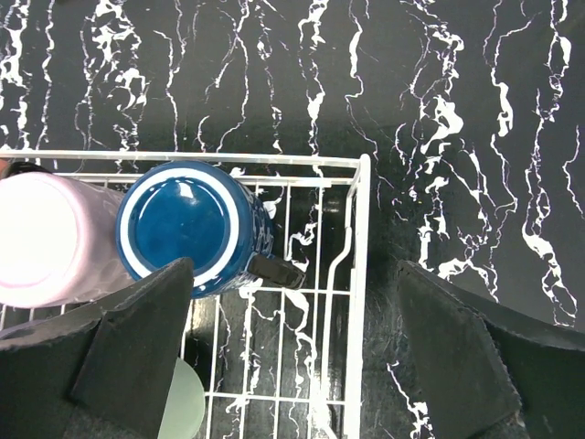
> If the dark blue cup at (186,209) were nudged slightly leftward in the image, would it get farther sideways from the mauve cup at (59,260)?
no
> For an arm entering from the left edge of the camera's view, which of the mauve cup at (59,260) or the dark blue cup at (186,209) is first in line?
the mauve cup
